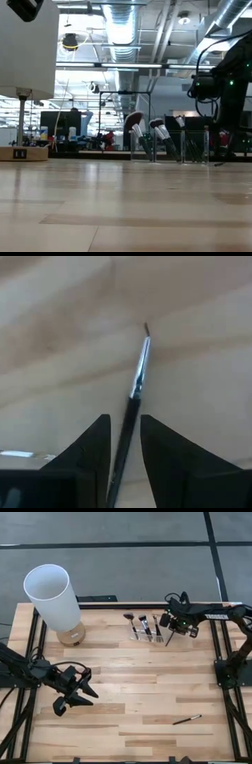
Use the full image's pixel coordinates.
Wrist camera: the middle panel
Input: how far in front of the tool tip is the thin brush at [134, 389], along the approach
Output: That'd be 11 mm.
